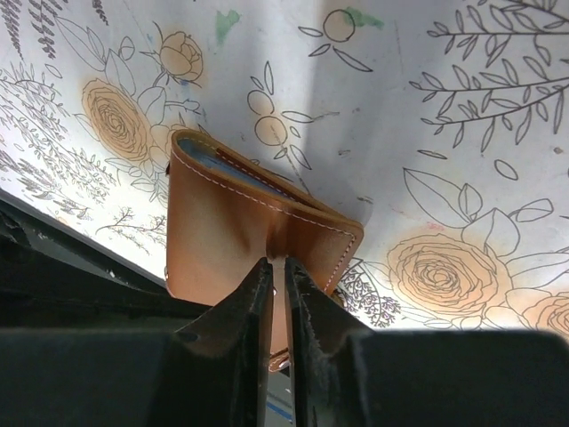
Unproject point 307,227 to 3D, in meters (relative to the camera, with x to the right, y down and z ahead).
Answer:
(0.008, 0.005, 0.133)

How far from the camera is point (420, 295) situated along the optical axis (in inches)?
5.68

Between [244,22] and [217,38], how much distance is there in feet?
0.039

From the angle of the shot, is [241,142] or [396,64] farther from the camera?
[241,142]

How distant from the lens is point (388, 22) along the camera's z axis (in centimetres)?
9.3

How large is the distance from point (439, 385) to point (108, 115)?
174 mm

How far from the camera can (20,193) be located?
27.5 centimetres

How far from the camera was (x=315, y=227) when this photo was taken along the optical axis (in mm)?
133

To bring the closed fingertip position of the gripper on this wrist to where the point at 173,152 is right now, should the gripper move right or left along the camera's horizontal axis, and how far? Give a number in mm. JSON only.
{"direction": "left", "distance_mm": 38}

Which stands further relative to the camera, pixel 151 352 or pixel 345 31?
pixel 345 31

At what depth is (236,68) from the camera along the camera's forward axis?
12.2 cm

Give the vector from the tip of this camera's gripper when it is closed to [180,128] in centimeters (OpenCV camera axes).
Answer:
(-3.9, -5.3, 0.2)

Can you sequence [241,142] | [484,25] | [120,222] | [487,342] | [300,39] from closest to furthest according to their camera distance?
[487,342]
[484,25]
[300,39]
[241,142]
[120,222]

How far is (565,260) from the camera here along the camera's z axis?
0.355ft

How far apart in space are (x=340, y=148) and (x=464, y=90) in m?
0.039

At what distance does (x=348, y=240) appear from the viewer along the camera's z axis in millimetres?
136

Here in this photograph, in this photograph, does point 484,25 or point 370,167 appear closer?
point 484,25

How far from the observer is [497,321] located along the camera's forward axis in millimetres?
134

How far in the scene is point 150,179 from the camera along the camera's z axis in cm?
18.3

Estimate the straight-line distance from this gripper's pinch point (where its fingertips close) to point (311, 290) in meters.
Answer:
0.043

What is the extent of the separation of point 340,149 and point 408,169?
0.072 feet

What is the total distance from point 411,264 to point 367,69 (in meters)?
0.070

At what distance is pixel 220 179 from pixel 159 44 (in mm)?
50

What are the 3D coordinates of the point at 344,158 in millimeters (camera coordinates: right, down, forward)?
(19, -17, 123)

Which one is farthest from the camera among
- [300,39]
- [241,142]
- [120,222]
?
[120,222]

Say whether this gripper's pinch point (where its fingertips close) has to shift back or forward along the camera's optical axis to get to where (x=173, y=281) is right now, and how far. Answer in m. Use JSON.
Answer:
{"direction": "forward", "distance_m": 0.038}

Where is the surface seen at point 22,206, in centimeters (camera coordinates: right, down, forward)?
(-20.1, -0.5, 29.1)
